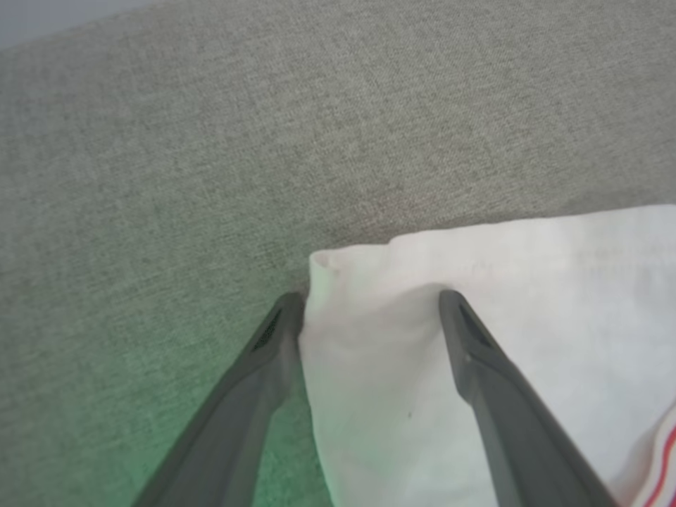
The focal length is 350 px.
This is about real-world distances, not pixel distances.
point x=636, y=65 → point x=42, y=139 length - 9.0 inches
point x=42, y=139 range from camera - 4.5 inches
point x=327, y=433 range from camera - 4.2 inches
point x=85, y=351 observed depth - 4.2 inches
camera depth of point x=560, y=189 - 4.7 inches
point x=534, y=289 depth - 4.3 inches
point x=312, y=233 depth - 4.4 inches
